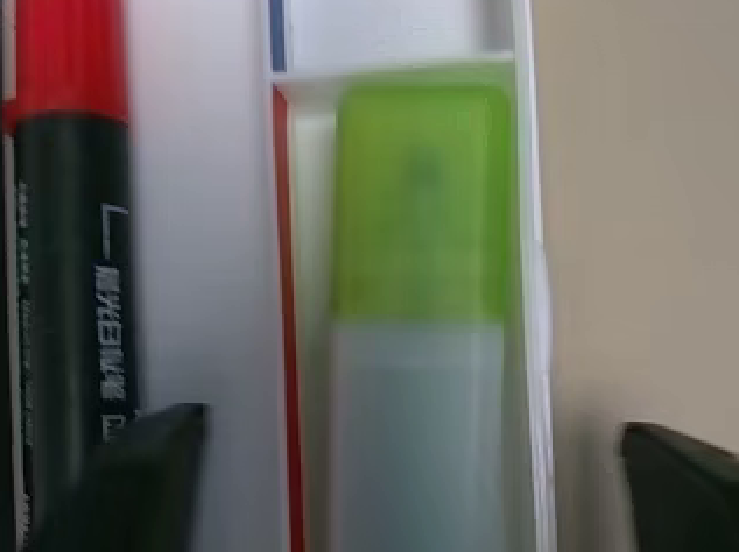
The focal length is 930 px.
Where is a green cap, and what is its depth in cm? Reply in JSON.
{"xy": [423, 238], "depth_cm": 13.5}
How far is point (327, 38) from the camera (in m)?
0.147
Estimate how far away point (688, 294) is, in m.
0.142
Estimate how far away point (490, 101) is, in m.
0.136
